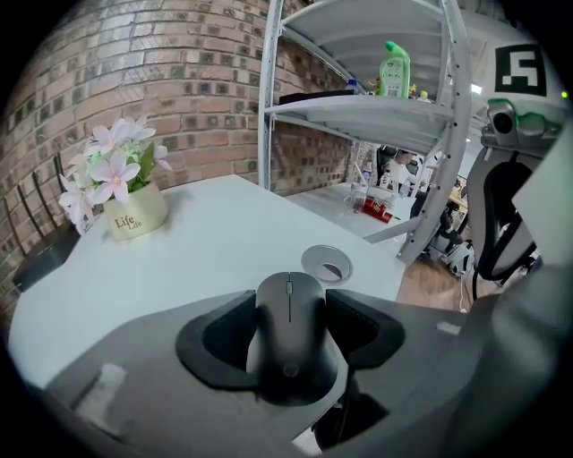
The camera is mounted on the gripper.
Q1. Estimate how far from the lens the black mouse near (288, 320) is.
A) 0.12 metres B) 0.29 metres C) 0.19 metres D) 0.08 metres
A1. D

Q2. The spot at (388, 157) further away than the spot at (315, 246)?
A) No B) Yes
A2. B

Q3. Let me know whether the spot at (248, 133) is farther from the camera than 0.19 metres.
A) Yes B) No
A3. A

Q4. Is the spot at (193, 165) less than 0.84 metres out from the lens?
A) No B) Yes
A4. B

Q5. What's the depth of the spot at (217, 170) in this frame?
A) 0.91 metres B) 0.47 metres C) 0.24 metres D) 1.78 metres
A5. B

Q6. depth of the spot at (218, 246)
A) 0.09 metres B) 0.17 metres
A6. B

